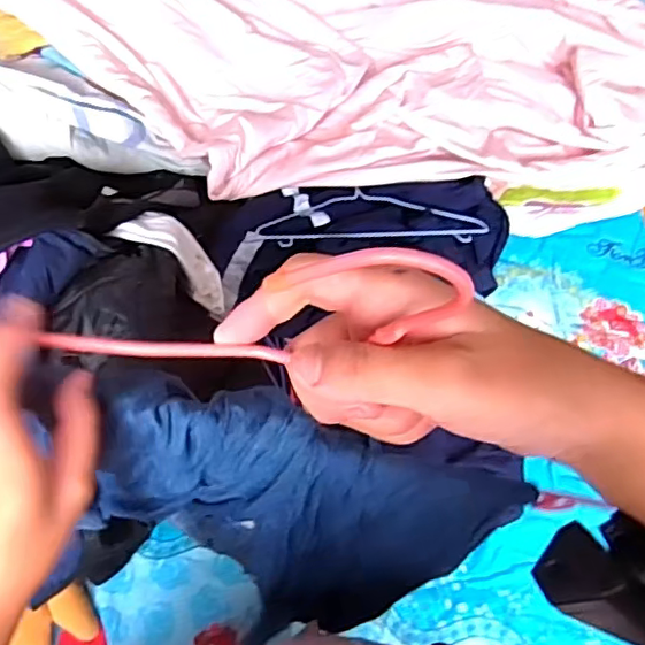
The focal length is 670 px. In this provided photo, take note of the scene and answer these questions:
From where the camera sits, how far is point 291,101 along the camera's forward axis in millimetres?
1232

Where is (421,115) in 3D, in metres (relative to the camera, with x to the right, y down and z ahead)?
(0.180, -0.388, 1.295)

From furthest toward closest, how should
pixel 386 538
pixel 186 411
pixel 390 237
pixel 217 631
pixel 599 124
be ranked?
pixel 599 124 → pixel 390 237 → pixel 217 631 → pixel 386 538 → pixel 186 411

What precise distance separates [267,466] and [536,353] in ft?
0.569

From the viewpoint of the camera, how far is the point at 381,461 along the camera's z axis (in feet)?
1.221

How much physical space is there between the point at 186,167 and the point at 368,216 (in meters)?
0.331

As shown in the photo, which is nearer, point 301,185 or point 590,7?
point 301,185

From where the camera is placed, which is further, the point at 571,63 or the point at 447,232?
the point at 571,63

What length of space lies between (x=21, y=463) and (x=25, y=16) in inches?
49.93

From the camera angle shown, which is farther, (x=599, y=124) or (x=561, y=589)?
(x=599, y=124)

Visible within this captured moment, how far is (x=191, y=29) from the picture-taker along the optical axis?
127.7 centimetres

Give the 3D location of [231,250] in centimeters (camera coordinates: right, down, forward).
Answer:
(-14.9, -11.7, 107.4)

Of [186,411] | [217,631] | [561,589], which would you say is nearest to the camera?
[561,589]

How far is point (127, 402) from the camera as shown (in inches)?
13.26

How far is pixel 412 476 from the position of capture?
0.384 metres

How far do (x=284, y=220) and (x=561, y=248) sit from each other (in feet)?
1.758

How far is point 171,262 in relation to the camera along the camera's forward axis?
883 mm

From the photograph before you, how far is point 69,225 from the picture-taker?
79.1cm

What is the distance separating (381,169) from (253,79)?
302 mm

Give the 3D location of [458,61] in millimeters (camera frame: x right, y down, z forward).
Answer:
(262, -516, 1375)

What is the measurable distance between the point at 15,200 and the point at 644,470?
772 millimetres

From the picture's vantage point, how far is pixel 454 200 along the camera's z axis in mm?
1232

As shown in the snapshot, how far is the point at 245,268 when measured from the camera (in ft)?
3.456
